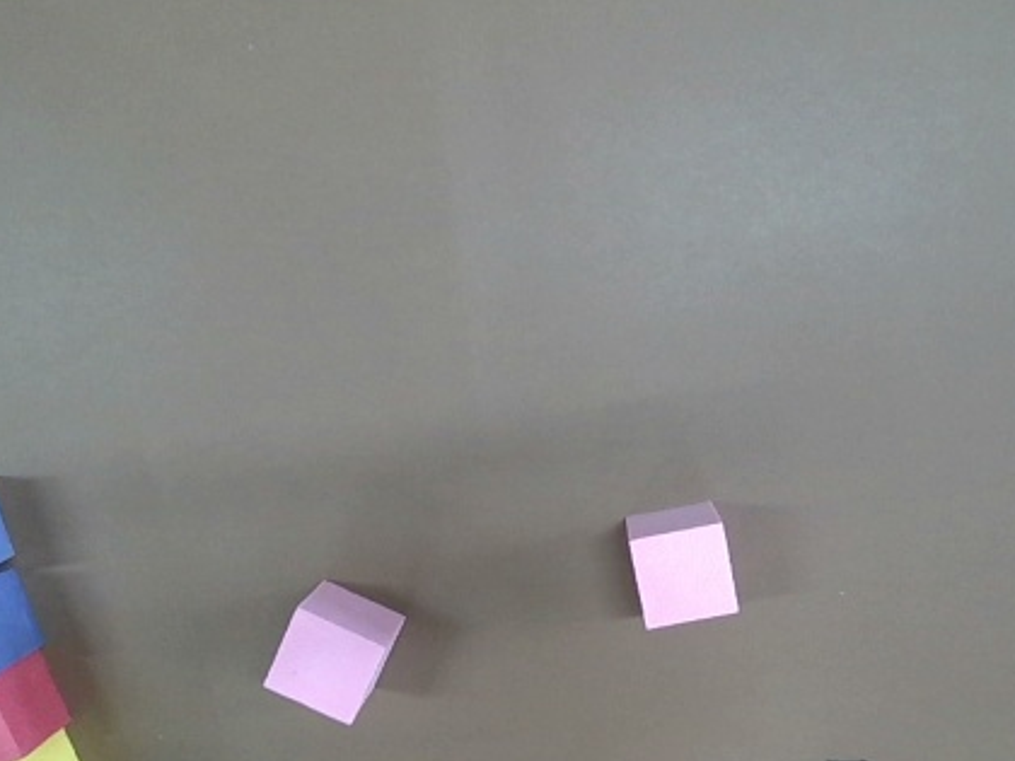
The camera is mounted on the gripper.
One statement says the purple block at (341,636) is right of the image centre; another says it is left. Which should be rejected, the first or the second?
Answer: The first.
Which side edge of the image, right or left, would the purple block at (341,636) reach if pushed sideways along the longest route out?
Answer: Right.
